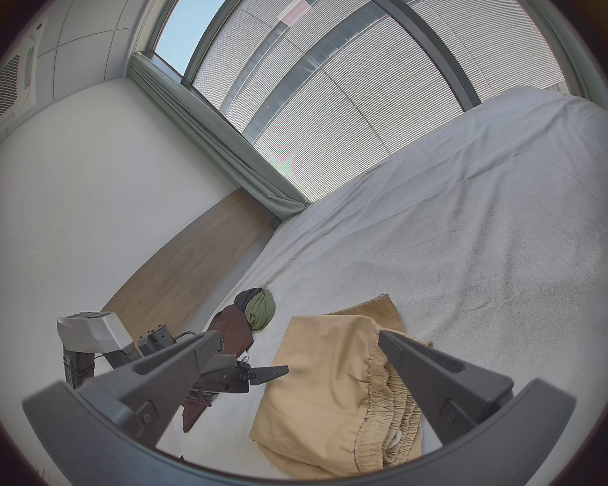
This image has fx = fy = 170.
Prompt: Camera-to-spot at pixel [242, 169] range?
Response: 1205 millimetres

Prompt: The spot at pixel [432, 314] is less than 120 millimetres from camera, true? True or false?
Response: false

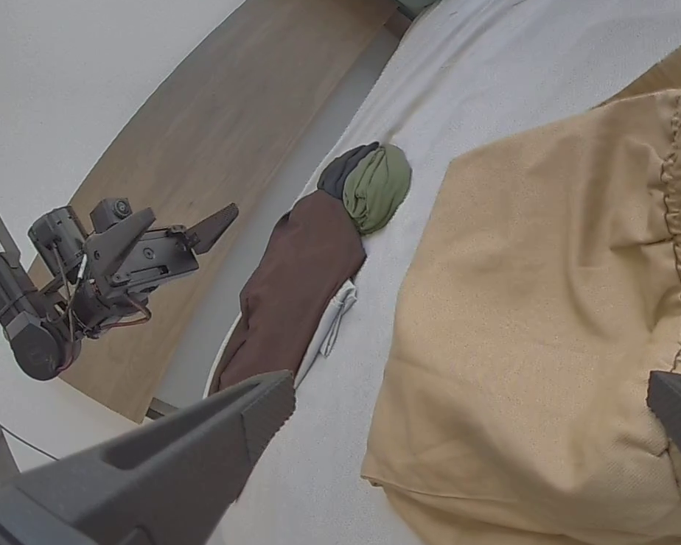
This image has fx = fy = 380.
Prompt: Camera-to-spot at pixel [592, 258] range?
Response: 148 millimetres

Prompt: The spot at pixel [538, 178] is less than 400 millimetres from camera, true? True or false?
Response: true

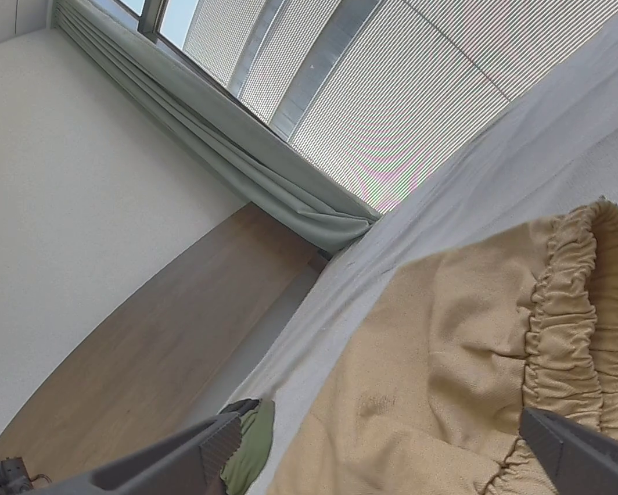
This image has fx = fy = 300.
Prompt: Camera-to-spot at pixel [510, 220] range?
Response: 243 millimetres

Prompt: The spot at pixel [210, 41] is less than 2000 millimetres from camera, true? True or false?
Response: true

